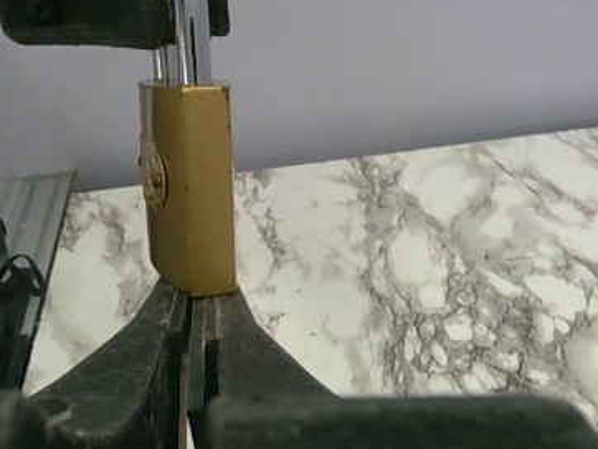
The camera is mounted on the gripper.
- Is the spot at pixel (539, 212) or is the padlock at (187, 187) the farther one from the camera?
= spot at pixel (539, 212)
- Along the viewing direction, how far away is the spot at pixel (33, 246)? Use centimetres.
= 66.5
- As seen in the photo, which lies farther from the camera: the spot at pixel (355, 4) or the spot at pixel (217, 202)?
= spot at pixel (355, 4)
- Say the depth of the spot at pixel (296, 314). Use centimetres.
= 57.1
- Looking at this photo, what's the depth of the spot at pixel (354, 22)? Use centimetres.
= 72.2
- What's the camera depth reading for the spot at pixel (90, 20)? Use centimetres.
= 15.7
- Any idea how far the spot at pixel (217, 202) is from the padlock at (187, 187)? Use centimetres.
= 0.7
